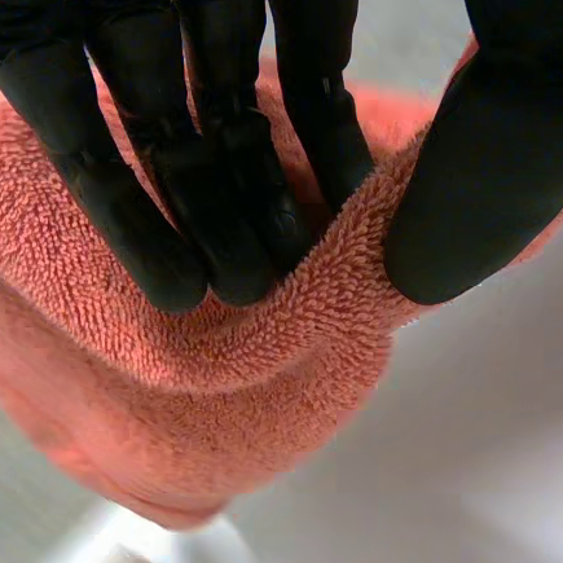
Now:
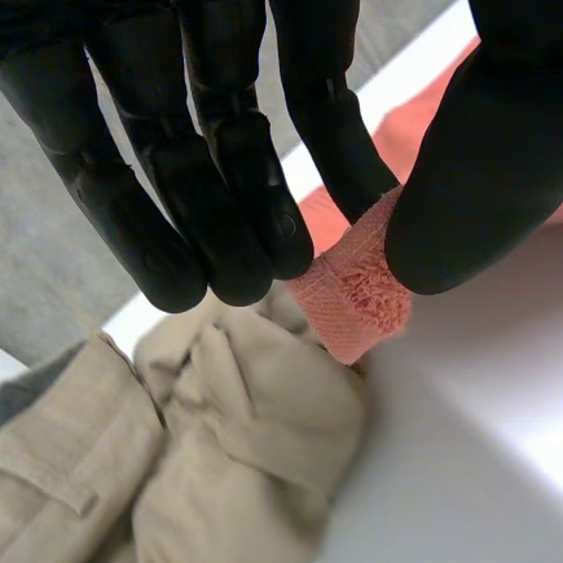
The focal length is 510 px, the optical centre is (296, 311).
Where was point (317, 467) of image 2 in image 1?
out of view
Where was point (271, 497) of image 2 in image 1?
out of view
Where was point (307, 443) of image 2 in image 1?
out of view
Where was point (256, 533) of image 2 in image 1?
out of view
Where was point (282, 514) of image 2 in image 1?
out of view
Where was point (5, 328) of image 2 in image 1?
out of view
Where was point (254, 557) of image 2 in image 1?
out of view
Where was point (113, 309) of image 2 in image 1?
out of view
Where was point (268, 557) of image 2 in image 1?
out of view
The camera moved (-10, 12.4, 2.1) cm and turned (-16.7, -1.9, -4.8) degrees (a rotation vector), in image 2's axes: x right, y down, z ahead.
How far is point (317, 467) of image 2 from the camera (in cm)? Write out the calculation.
In image 1: out of view, so can't triangulate
Estimated depth ≈ 22.9 cm
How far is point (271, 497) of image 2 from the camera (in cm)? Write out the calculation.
In image 1: out of view, so can't triangulate
Estimated depth ≈ 22.8 cm
